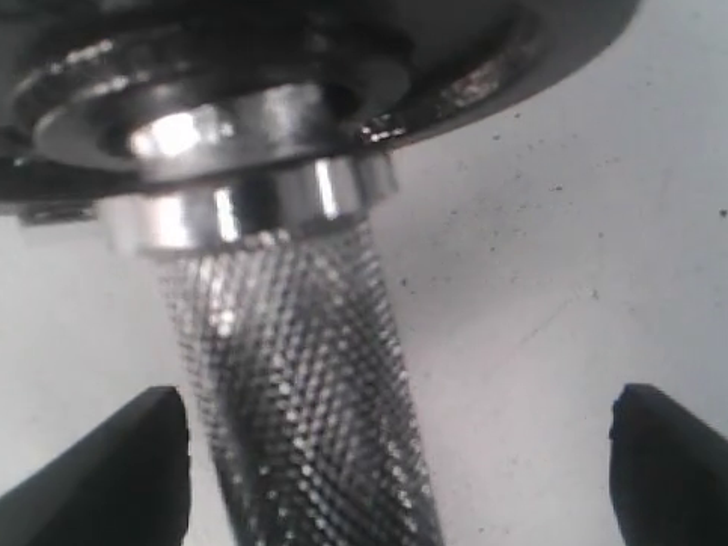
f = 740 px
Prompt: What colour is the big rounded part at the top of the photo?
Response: The big rounded part at the top is black.

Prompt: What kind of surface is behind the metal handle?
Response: A pale, speckled surface

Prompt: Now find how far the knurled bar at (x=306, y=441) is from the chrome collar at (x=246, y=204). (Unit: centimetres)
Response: 2.6 centimeters

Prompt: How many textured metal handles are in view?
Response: Just one

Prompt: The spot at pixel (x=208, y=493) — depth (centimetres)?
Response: 13.8 centimeters

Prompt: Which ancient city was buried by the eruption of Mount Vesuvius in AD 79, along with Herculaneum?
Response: The Roman city of Pompeii was buried by that eruption.

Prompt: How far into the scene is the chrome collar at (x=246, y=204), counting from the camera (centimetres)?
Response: 7.0 centimeters

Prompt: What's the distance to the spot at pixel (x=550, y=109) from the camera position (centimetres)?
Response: 14.0 centimeters

